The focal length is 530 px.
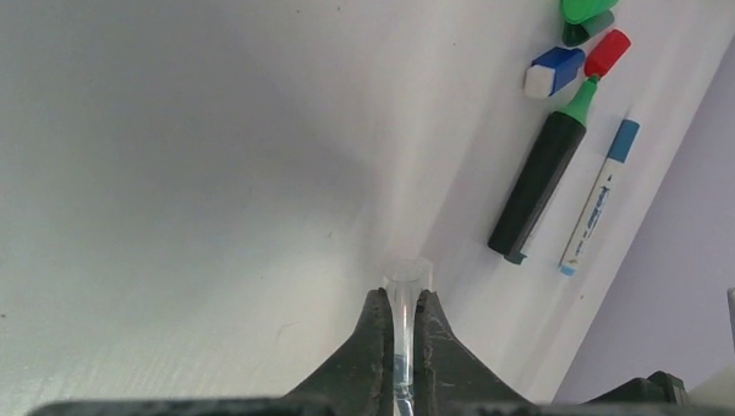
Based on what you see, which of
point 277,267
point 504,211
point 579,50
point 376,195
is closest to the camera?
point 277,267

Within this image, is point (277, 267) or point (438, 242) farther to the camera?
point (438, 242)

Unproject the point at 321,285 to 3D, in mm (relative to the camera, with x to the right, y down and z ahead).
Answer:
(-14, 24, 161)

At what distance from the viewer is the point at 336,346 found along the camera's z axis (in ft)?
0.594

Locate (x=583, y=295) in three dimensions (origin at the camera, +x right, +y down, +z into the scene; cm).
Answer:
(22.8, 9.2, 53.0)

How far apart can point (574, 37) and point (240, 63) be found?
17.1 centimetres

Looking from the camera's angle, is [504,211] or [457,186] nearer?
[457,186]

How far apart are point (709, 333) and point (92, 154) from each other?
75.0cm

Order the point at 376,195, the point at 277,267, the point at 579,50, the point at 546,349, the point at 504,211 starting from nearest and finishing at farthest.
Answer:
the point at 277,267 < the point at 376,195 < the point at 579,50 < the point at 504,211 < the point at 546,349

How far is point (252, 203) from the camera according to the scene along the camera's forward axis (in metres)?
0.126

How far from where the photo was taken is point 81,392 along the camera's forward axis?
4.32 inches

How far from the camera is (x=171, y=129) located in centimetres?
10.3

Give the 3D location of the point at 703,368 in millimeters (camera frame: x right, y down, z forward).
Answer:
(435, 207, 629)

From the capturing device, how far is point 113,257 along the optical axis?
0.342 ft

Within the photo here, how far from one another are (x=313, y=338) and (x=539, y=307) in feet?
0.909

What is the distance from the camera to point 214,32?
0.103m

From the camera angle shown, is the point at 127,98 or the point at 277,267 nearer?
the point at 127,98

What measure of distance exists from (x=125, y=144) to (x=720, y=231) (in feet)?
2.473

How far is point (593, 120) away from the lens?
12.38 inches

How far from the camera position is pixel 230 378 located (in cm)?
14.4

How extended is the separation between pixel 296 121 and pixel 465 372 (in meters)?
0.071

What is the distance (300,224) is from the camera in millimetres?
142

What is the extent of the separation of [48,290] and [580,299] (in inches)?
20.19
